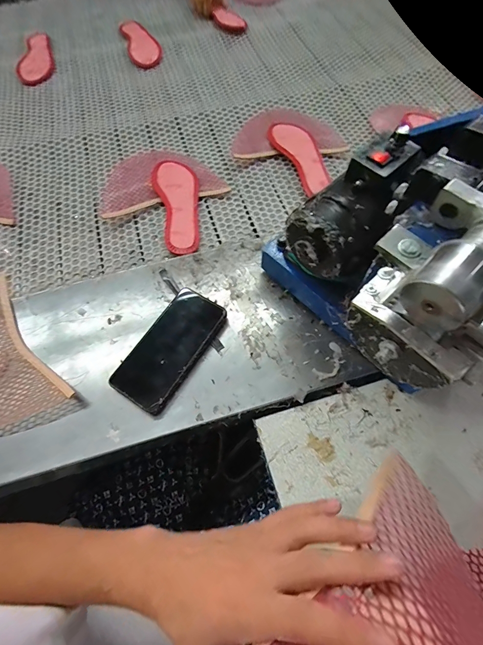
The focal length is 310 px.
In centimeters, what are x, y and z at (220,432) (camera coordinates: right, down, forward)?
(-7.0, 36.4, 104.0)

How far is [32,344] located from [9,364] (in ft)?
0.120

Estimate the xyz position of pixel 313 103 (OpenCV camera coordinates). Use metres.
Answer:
(0.159, -0.485, 0.699)

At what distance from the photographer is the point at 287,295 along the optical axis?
460 mm

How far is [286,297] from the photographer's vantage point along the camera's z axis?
459 mm

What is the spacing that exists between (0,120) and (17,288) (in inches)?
19.52

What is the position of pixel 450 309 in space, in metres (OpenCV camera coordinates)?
(0.123, -0.008, 0.185)

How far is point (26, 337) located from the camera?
0.433 metres

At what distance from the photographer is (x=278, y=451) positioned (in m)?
0.373

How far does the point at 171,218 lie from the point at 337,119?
0.440m

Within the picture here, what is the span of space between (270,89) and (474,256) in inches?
28.43

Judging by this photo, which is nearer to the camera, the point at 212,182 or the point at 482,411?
the point at 482,411

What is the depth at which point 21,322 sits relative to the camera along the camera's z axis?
0.440 m

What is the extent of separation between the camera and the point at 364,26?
831 mm

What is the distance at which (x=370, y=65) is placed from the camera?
74.8 cm

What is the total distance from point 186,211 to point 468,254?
449 millimetres

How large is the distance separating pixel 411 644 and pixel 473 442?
0.268m

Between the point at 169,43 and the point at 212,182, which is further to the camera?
the point at 169,43

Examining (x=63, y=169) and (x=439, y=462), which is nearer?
(x=439, y=462)

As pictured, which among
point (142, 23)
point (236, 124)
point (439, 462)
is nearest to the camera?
point (439, 462)

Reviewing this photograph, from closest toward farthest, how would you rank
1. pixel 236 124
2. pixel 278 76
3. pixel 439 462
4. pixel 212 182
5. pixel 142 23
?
pixel 439 462
pixel 212 182
pixel 236 124
pixel 278 76
pixel 142 23

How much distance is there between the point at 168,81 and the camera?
74.9 cm

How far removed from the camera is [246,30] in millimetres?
845
